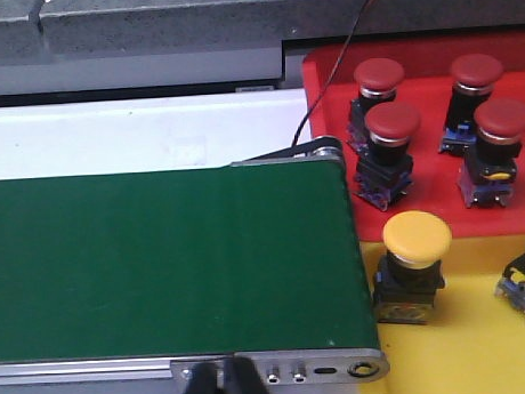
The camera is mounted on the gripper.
Input: Imagine arms parked at each side of the frame. Which arm, right or left, would need to stretch less to reach the red button at 379,74?
Options: right | left
Output: right
Input: A graduated filter darkens the photo progressively toward its bottom edge. Which of the red button at 379,74 or the yellow button at 418,235 gets darkened more?
Options: the red button | the yellow button
Output: the yellow button
Input: Of two statements, 'the yellow button at 418,235 is left of the centre' and 'the yellow button at 418,235 is right of the centre', which is true, the first or the second?
Options: the second | the first
Output: the second
